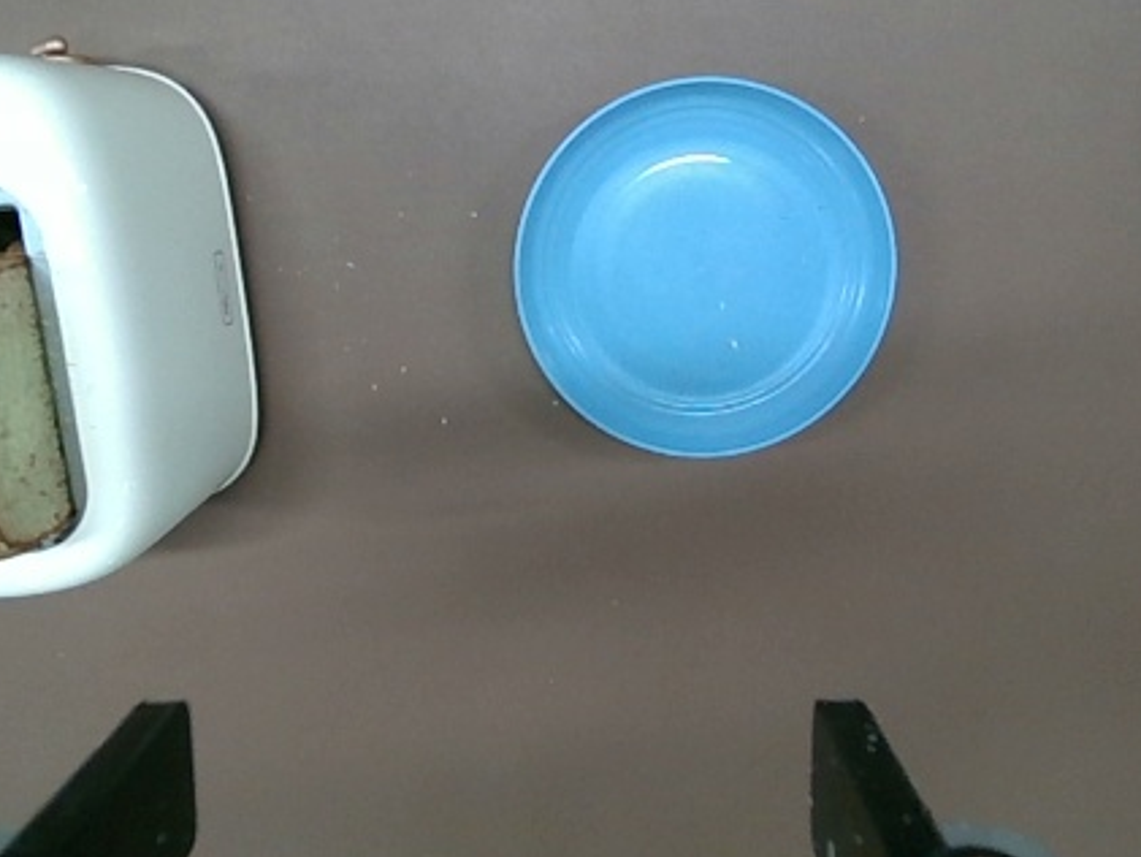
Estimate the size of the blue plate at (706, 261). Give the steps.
Actual span ≈ 20.1 cm
Edges: (513, 267), (898, 267)
Apparent span = 898 - 513 = 385 px
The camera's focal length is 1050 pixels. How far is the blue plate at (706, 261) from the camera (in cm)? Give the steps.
Depth = focal length · actual span / apparent span = 1050 · 20.1 / 385 = 54.8 cm
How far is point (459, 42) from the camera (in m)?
0.552
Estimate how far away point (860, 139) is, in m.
0.559
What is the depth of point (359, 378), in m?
0.581
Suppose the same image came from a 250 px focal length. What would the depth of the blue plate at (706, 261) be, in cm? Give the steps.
Depth = focal length · actual span / apparent span = 250 · 20.1 / 385 = 13.1 cm
